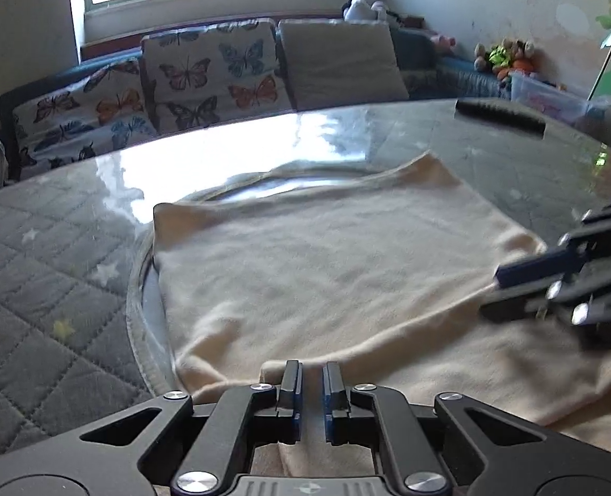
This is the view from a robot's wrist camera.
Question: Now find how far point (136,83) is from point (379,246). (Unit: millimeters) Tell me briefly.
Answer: Point (136,83) lies at a distance from point (379,246) of about 1617 millimeters.

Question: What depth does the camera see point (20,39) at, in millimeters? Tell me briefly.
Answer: Point (20,39) sits 1289 millimeters from the camera.

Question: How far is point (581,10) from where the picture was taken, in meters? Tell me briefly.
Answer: Relative to the camera, point (581,10) sits at a depth of 1.228 meters.

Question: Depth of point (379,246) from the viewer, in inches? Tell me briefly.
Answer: Along the camera's viewing axis, point (379,246) is 11.6 inches out.

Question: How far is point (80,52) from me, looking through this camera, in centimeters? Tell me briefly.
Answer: Seen from the camera, point (80,52) lies at a depth of 163.4 centimeters.

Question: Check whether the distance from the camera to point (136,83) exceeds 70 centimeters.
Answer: Yep.

